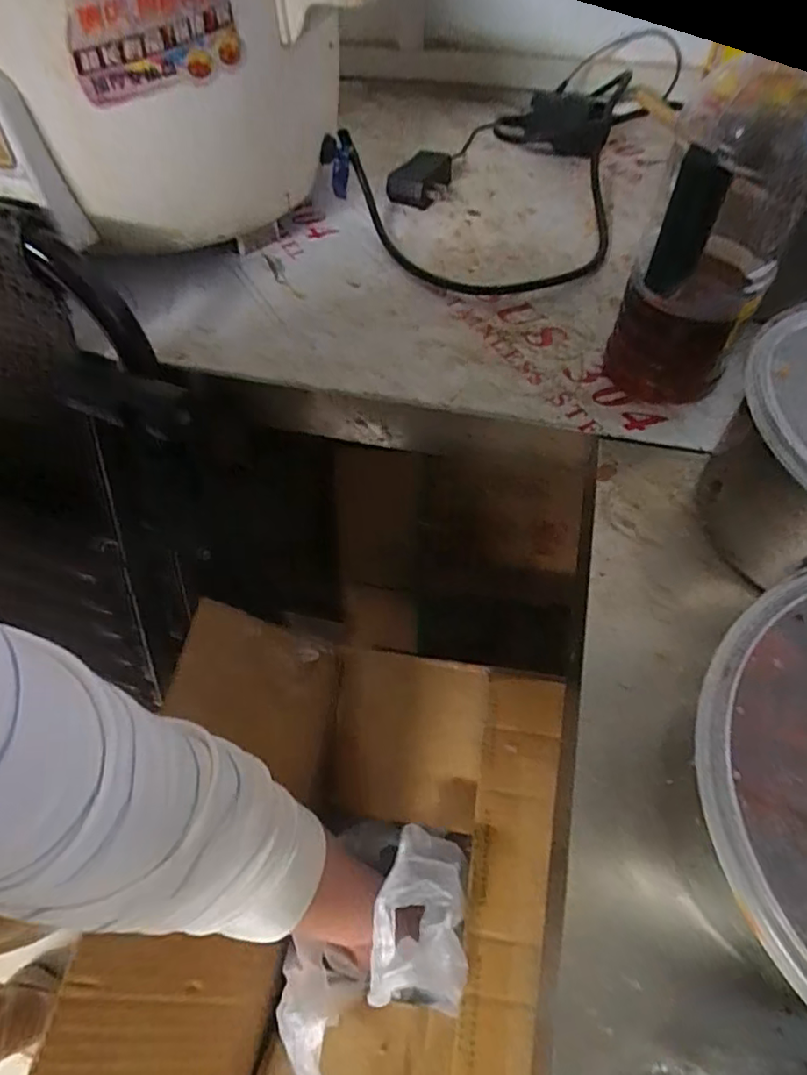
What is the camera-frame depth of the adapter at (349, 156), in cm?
53.8
